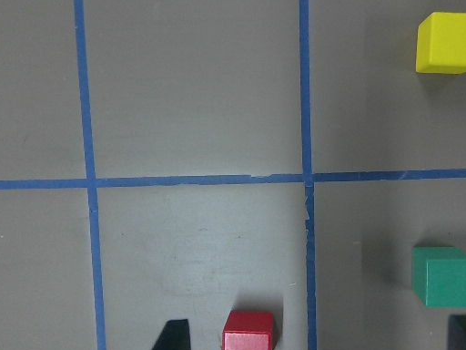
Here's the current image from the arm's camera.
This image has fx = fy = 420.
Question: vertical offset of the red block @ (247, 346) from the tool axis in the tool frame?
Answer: down: 15.0 cm

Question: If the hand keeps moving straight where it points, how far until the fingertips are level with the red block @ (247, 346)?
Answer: 26.4 cm

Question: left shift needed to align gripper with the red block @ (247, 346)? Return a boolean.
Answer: true

